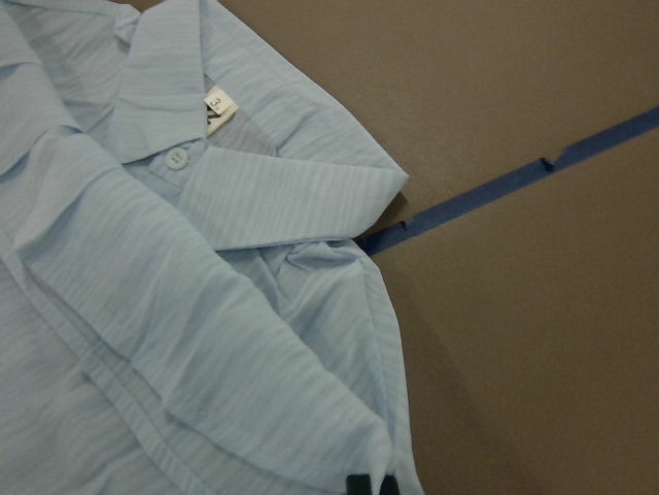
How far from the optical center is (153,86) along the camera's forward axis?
0.931 ft

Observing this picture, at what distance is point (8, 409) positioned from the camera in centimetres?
20.1

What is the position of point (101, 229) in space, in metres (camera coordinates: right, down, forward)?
(-0.107, -0.008, 0.222)

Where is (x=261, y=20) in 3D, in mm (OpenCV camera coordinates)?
(-44, -141, 297)

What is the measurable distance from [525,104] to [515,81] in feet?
0.052

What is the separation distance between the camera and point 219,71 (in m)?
0.282

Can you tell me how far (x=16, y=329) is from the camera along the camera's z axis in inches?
8.63

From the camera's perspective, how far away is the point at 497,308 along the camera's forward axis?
200 millimetres

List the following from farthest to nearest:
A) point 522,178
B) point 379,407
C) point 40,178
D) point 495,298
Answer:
1. point 40,178
2. point 522,178
3. point 495,298
4. point 379,407

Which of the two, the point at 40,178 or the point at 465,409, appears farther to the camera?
the point at 40,178

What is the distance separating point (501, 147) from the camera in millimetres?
233

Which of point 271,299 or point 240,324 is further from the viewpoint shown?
point 271,299

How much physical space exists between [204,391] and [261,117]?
14.8 cm

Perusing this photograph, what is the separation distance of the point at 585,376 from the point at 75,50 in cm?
34.3

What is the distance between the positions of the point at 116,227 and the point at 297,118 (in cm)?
10.7

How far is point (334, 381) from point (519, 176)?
13.1 centimetres

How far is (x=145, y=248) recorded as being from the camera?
0.695 ft

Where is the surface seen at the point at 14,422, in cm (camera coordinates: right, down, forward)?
(-13.2, 7.4, 19.8)

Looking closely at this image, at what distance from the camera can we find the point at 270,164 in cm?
24.1

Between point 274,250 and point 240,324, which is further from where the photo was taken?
point 274,250

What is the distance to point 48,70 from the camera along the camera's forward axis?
0.304 metres

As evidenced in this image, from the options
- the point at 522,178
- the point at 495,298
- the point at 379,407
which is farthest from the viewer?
the point at 522,178

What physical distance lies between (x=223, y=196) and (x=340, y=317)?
8.8 cm
